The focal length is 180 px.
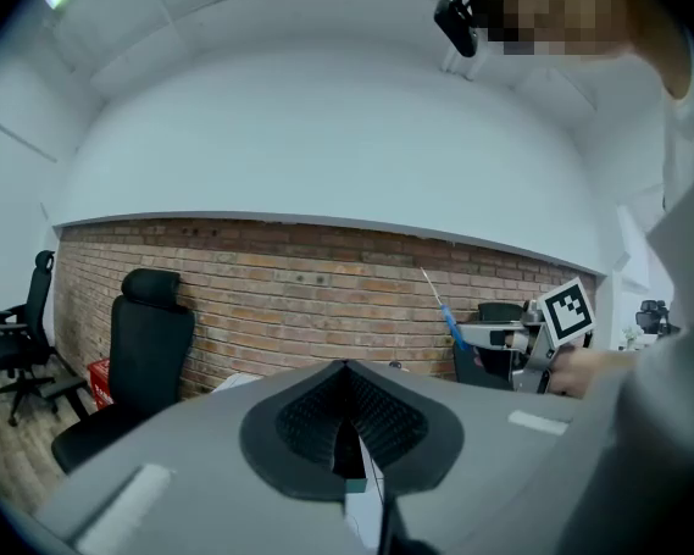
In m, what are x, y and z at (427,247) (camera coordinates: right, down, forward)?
(0.365, -0.136, 0.789)

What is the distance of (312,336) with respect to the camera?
0.723m

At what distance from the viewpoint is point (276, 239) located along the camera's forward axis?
29.42 inches

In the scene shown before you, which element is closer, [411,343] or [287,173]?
[287,173]

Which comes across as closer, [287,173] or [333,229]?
[287,173]

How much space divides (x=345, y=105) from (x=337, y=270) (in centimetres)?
80.2

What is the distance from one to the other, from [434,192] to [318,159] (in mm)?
487

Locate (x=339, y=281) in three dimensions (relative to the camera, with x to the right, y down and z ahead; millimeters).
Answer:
(-30, 15, 750)

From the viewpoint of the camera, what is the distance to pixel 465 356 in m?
0.649

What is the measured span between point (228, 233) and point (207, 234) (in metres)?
0.116

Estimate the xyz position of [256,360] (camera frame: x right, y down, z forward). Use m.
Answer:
(-0.377, 0.353, 0.696)

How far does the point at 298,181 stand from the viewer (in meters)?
0.634

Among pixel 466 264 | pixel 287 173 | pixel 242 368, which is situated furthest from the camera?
pixel 466 264

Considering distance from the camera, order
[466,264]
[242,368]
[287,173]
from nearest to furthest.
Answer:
[287,173] < [242,368] < [466,264]

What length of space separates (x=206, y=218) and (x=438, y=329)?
3.932 feet

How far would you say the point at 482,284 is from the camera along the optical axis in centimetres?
79.4

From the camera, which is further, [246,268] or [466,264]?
[466,264]

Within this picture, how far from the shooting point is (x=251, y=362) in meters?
0.693

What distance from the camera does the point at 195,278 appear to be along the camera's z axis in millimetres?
705

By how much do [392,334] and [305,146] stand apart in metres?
0.864

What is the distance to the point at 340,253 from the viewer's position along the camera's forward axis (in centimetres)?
76.0

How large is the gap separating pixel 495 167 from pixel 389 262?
0.774m

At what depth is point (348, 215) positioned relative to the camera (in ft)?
2.081
